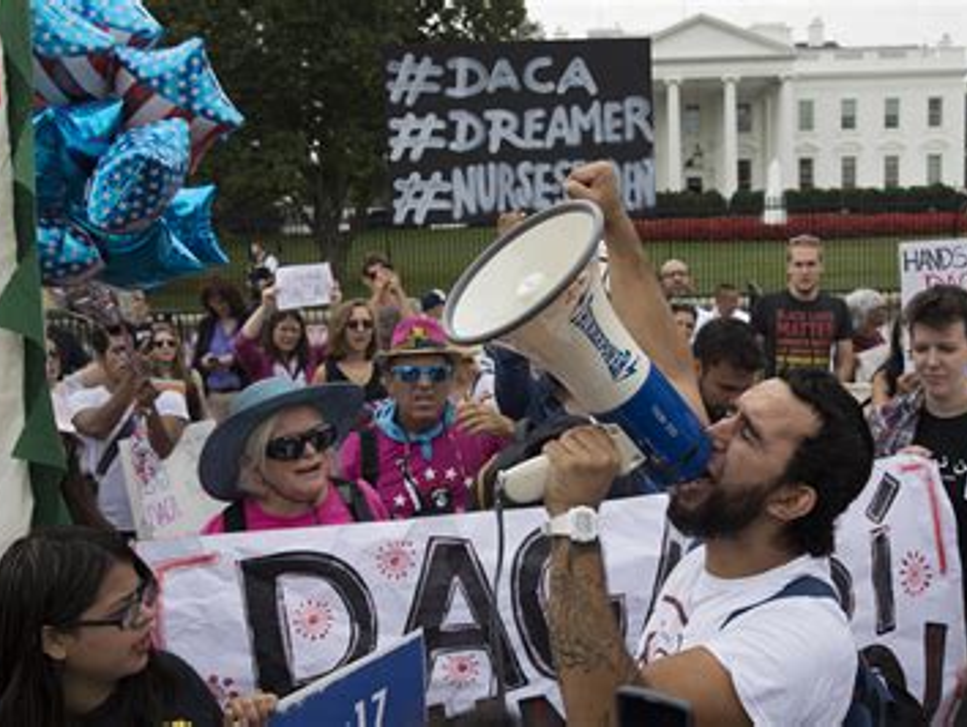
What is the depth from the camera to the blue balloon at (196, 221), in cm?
360.2
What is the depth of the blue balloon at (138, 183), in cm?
298.8
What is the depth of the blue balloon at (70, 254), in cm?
315.0
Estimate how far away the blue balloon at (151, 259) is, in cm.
337.7
